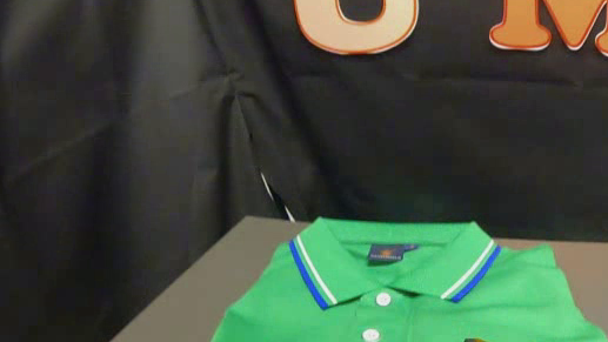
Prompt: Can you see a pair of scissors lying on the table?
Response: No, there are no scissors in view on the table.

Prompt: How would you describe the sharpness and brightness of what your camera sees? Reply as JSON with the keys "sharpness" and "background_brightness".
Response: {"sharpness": "slightly soft", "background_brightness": "dark"}

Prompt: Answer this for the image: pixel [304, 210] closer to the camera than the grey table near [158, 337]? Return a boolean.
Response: false

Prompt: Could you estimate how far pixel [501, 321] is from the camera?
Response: Close to 20.0 centimetres.

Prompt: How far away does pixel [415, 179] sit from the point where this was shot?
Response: It's 85.9 centimetres away.

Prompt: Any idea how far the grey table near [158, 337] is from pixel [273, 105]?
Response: ~74.7 centimetres

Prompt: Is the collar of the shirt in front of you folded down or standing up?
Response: The collar is folded down.

